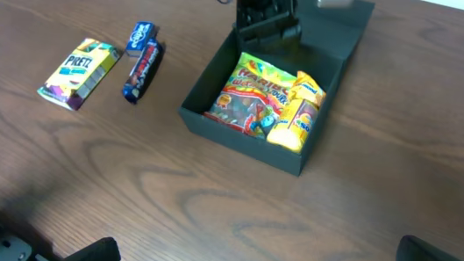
How deep is the yellow packet at x=288, y=134 relative to the fingertips, in the gripper's pointing direction? Use millimetres. 314
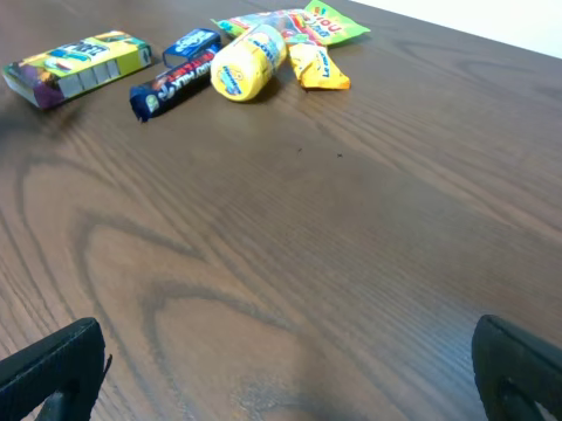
How deep is the yellow packet at x=317, y=71 relative to the fingertips, in the gripper's pointing direction? Use millimetres. 379
